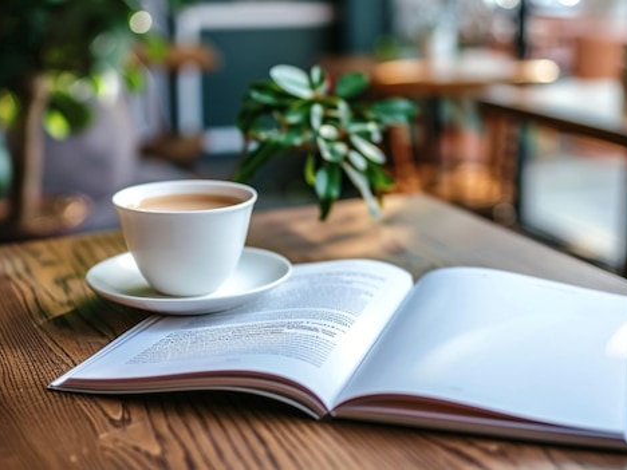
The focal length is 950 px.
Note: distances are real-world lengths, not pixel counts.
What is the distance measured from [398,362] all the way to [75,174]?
7.02ft

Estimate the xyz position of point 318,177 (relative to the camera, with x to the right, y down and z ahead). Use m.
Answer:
(0.00, -0.06, 1.01)

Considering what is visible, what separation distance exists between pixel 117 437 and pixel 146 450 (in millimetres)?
28

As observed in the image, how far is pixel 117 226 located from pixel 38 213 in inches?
8.7

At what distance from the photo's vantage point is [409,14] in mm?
4613

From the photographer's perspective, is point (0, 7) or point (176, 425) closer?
point (176, 425)

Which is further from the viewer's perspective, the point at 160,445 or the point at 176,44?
the point at 176,44

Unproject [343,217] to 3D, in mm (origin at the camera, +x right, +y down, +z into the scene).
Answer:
(38, -22, 1201)

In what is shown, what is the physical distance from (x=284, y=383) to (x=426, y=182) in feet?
9.04

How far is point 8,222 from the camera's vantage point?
232cm

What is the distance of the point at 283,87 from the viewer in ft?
3.33

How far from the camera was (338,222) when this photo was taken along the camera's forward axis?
117cm

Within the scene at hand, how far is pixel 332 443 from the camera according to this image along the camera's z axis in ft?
1.98

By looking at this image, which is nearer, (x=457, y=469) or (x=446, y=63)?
(x=457, y=469)

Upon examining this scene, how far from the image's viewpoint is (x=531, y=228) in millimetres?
3380

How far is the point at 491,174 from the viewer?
341 centimetres

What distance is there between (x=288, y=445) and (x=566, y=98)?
1.99 meters

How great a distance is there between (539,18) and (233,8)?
1621mm

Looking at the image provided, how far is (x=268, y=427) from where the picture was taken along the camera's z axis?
63 centimetres

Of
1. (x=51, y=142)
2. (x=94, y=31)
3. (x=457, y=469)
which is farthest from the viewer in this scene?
(x=51, y=142)

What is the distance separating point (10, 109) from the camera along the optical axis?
2571 mm

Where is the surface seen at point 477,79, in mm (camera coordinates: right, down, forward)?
(548, -519, 3168)

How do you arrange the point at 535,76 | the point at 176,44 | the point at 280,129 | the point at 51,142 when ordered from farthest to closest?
the point at 176,44 > the point at 535,76 > the point at 51,142 > the point at 280,129
